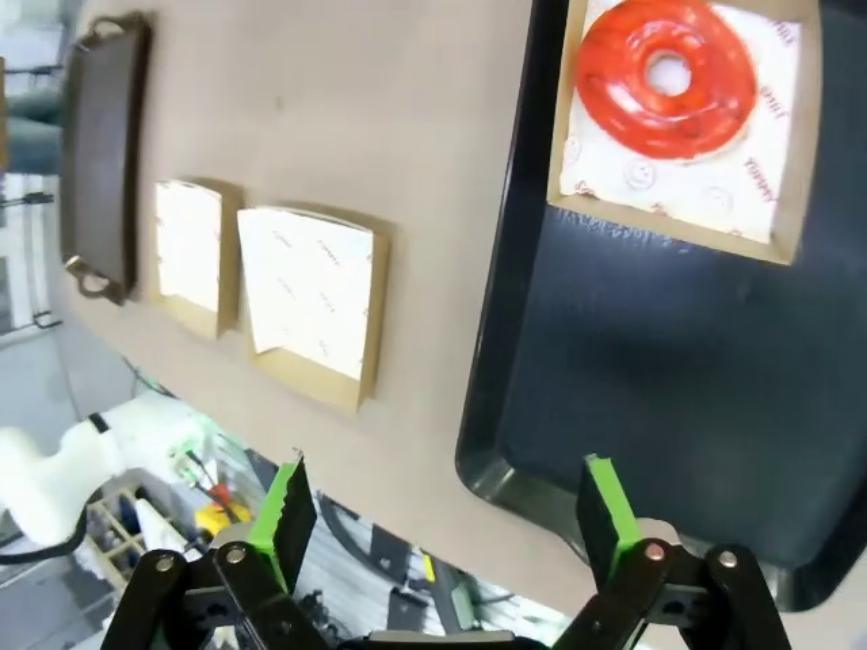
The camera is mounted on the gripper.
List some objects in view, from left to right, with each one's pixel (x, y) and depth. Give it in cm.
1. black baking tray: [106, 73], 51.2 cm
2. cardboard box: [201, 321], 47.2 cm
3. cardboard box: [319, 382], 41.0 cm
4. red frosted donut: [615, 53], 20.3 cm
5. black baking tray: [726, 396], 25.5 cm
6. cardboard box: [790, 215], 19.7 cm

